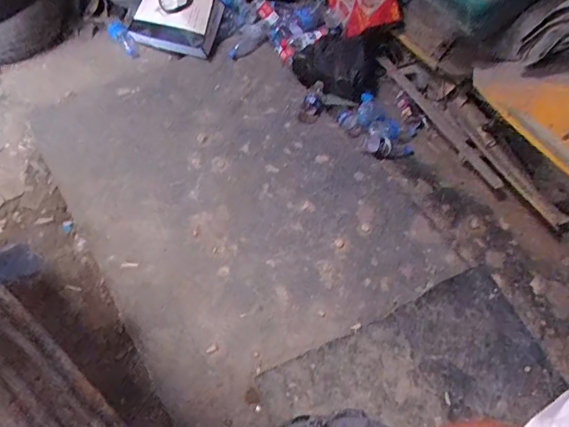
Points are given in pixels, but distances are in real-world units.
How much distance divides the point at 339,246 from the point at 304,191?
0.21 meters

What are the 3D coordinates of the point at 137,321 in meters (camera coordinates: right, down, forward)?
(-0.436, 0.320, 1.377)

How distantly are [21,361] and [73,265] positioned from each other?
56.5cm

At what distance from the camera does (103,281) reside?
1392mm

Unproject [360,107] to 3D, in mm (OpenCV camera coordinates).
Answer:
(264, -368, 1609)

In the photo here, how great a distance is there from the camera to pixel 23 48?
1422 mm

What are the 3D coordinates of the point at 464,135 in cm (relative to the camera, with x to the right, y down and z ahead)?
(57.4, -24.9, 148.5)

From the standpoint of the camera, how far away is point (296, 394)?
1.27 meters

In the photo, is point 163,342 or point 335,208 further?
point 335,208

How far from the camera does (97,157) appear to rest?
4.733 feet

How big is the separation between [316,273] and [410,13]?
800mm

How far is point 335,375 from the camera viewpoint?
131.8 centimetres

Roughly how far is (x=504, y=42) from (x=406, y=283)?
0.71 meters

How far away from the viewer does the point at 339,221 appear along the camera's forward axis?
151.2cm

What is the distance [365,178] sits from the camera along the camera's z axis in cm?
153.5

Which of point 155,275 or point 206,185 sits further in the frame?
point 206,185

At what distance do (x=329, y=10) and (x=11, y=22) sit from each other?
3.069 feet

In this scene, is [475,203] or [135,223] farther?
[475,203]

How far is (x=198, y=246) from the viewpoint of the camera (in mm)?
1447

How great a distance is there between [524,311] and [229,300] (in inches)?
33.64

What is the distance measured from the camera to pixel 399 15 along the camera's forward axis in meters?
1.20
